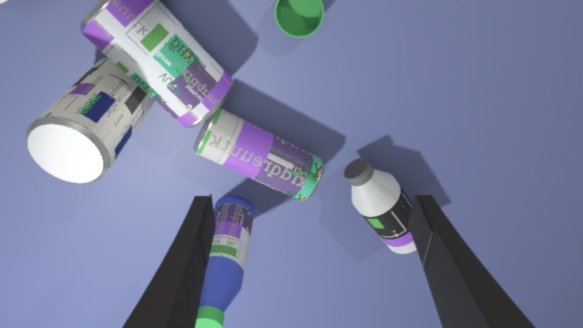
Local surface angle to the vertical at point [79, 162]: 90°
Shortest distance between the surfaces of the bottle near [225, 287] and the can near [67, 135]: 14.3 cm
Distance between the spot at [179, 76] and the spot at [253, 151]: 10.5 cm
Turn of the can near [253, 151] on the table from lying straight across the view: 30°
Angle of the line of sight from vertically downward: 38°
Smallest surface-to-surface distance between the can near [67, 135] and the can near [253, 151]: 5.6 cm
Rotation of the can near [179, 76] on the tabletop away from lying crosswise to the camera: 52°
